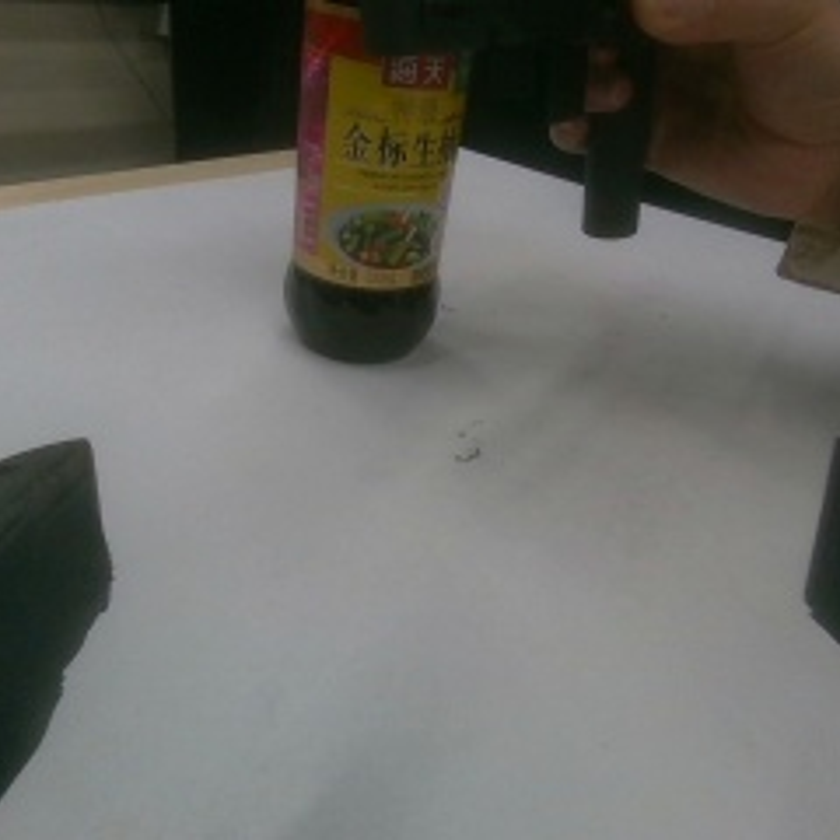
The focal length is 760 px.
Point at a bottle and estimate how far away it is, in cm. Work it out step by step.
Pixel: (379, 99)
Edge pixels: (362, 362), (385, 59)
Apparent size = √((385 - 362)² + (362 - 59)²) = 304 px
Real size ≈ 11.2 cm
Depth = focal length × real size / apparent size = 760 × 11.2 / 304 = 28.0 cm
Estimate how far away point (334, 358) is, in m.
0.311
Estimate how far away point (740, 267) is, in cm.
51.5
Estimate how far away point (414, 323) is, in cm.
31.1
